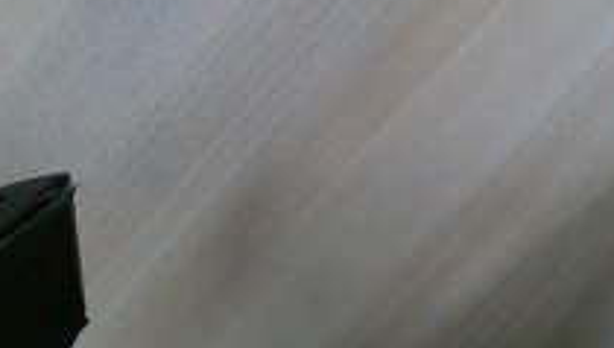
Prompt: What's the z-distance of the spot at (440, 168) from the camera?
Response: 11.2 cm

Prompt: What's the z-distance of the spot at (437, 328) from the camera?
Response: 11.5 cm

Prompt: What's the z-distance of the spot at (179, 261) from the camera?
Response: 12.3 cm

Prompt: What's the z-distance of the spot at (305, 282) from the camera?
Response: 11.8 cm

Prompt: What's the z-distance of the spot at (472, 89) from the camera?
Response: 11.0 cm

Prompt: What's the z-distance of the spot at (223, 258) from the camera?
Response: 12.1 cm

